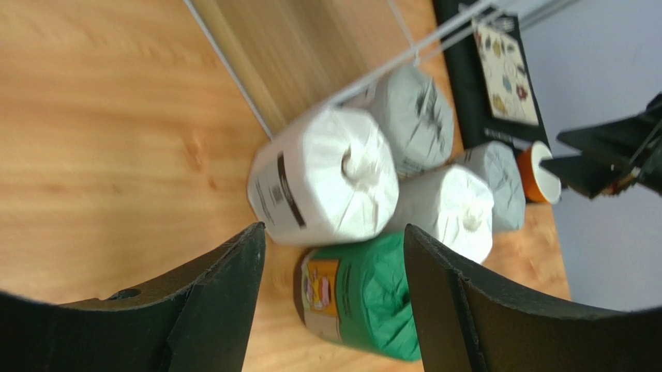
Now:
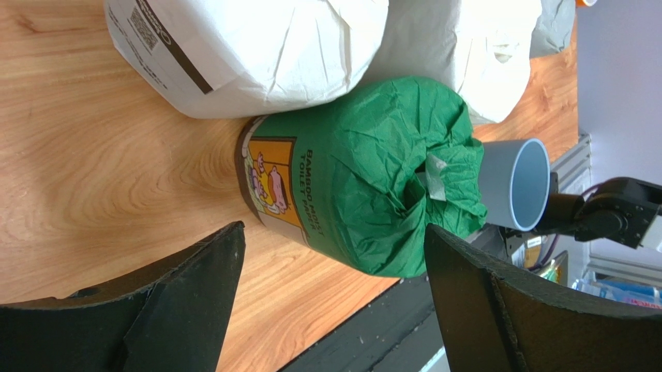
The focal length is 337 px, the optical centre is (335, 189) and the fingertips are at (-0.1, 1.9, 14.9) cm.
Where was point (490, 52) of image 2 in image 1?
[460, 224]
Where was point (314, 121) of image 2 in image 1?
[353, 250]
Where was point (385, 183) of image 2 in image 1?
[392, 286]
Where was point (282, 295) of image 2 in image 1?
out of view
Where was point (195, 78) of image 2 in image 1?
[298, 221]
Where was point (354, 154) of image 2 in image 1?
[376, 268]
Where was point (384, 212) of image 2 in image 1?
[390, 304]
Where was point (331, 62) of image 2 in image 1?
[367, 220]
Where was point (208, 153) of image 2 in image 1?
[278, 268]
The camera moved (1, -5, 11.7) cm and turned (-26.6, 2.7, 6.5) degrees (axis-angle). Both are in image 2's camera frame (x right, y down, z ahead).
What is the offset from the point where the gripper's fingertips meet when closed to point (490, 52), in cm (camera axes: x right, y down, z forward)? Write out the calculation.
Match in image 1: (460, 224)
Lens distortion: small
Without the rotation = (460, 224) rotated by (26.6, -2.7, -6.5) degrees = (444, 48)
Shift in x = 444 - 490 = -46 px
Pixels from centre = 444 - 335 = 109 px
Depth = (focal length * move right - pixels from centre * move ahead) / shift = (337 * 1 - 109 * 11.7) / (-46) = (337 - 1275.3) / (-46) = -938.3 / (-46) = 20.4 cm
Right of the camera = (x - centre x) * depth / focal length = (490 - 335) * 20.4 / 337 = 9.4 cm
Down from the camera = (y - centre y) * depth / focal length = (52 - 189) * 20.4 / 337 = -8.3 cm
From the fingertips = (right, down, depth) - fingertips = (9.4, -8.3, 20.4) - (-0.1, 1.9, 14.9) = (9.5, -10.2, 5.5) cm
Between the fingers? no
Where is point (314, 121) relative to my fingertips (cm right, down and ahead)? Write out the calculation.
Match in image 1: (353, 250)
Lens distortion: small
Without the rotation = (353, 250) rotated by (26.6, -2.7, -6.5) degrees = (335, 89)
Shift in y = 89 - 121 = -32 px
Pixels from centre = 89 - 189 = -100 px
Depth = (focal length * move down - pixels from centre * move ahead) / shift = (337 * (-5) - (-100) * 11.7) / (-32) = (-1685 - (-1170)) / (-32) = -515 / (-32) = 16.1 cm
Right of the camera = (x - centre x) * depth / focal length = (314 - 335) * 16.1 / 337 = -1.0 cm
Down from the camera = (y - centre y) * depth / focal length = (121 - 189) * 16.1 / 337 = -3.2 cm
From the fingertips = (right, down, depth) - fingertips = (-1.0, -3.2, 16.1) - (-0.1, 1.9, 14.9) = (-0.9, -5.1, 1.2) cm
Between the fingers? no
